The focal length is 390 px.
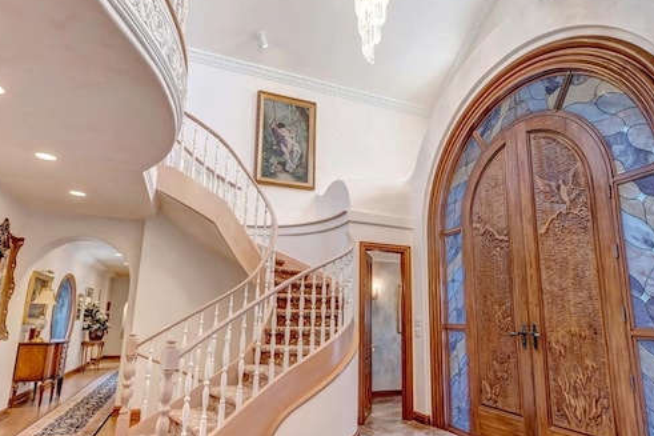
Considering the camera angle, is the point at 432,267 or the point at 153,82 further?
the point at 432,267

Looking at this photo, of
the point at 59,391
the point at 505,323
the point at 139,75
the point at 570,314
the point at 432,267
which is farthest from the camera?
the point at 59,391

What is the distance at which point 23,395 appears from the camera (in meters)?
5.83

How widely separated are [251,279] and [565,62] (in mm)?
3283

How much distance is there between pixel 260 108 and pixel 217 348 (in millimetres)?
3828

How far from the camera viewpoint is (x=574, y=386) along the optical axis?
276 cm

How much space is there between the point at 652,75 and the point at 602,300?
1537 mm

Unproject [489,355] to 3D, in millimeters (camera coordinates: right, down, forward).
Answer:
(1570, 1320, 3561)

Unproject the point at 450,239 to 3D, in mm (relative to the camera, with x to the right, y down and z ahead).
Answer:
(1421, 247, 4326)

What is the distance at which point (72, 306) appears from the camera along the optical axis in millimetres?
8623

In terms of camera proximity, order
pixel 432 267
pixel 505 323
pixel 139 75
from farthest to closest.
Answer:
pixel 432 267 → pixel 505 323 → pixel 139 75

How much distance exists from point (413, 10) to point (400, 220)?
362cm

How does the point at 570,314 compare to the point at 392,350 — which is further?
the point at 392,350

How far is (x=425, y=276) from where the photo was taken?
177 inches

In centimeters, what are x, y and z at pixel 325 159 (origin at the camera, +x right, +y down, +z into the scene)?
(0, -101, 689)

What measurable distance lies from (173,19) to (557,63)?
290cm

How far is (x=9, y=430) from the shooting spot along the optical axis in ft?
14.1

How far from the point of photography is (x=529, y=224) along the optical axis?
3.31 metres

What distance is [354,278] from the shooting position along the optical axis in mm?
4424

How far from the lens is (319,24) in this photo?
20.8 feet

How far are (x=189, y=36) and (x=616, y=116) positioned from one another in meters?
5.89

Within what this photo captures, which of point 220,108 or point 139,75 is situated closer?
point 139,75

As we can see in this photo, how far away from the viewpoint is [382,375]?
20.5ft
